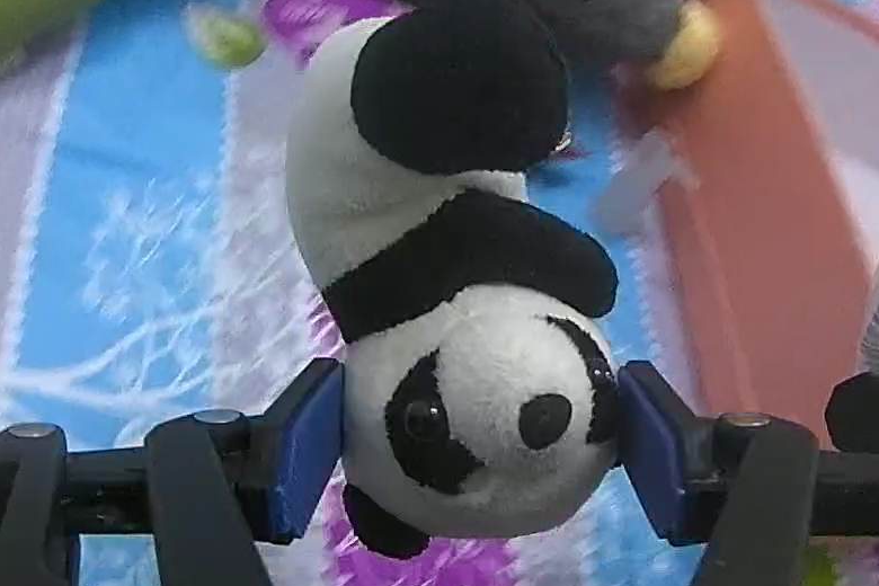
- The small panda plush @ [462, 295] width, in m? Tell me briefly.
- Around 0.053 m, I'd say.
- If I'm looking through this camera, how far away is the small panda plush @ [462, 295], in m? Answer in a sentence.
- I'd estimate 0.144 m.
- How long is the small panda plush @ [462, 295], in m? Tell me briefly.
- Roughly 0.086 m.
